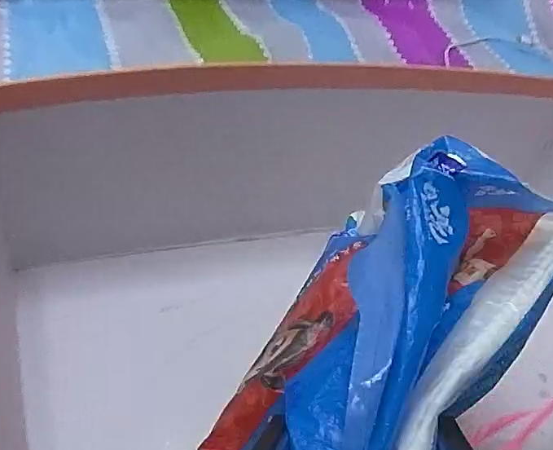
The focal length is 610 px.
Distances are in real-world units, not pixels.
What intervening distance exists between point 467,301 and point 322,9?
450 millimetres

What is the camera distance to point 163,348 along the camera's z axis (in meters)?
0.29

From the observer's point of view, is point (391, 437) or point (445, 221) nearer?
point (391, 437)

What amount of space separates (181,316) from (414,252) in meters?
0.18

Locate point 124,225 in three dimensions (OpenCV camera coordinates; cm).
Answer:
(-7.9, -0.1, 31.1)

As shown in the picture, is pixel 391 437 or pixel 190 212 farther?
pixel 190 212

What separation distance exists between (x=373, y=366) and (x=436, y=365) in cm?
1.8

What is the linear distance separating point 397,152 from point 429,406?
0.708ft

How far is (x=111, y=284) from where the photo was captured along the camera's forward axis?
314 millimetres

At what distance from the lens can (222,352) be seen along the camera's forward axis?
0.30 metres

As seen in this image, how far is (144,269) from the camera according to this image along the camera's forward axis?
1.062ft

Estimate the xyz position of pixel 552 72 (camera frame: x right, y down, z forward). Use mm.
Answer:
(278, -163, 571)

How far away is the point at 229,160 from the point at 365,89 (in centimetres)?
7.5

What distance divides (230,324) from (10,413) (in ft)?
0.41

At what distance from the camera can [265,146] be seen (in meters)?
0.30

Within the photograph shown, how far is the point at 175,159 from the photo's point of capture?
0.949 feet

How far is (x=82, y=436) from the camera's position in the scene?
10.08 inches

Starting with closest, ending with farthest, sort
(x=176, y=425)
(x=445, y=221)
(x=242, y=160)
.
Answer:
(x=445, y=221)
(x=176, y=425)
(x=242, y=160)

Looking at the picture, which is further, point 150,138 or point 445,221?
point 150,138

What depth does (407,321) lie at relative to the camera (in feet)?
0.46

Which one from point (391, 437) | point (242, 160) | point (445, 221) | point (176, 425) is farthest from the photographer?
point (242, 160)

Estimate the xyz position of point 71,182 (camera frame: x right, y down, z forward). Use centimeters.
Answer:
(-9.8, -2.2, 27.9)

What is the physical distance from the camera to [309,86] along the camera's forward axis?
0.28 metres
